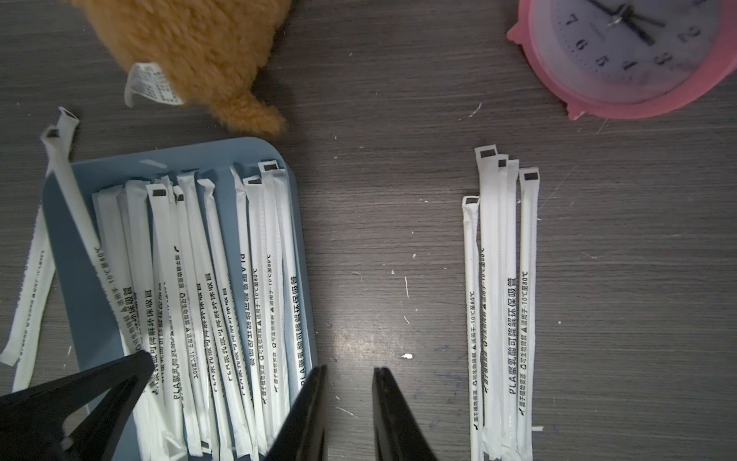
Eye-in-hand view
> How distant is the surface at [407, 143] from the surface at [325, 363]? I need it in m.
0.185m
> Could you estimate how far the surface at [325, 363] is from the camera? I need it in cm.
22.5cm
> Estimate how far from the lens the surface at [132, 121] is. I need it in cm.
22.1cm
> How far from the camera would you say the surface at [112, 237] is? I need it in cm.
21.3cm
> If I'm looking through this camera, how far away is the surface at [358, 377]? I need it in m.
0.223m
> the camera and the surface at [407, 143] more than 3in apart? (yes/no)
yes
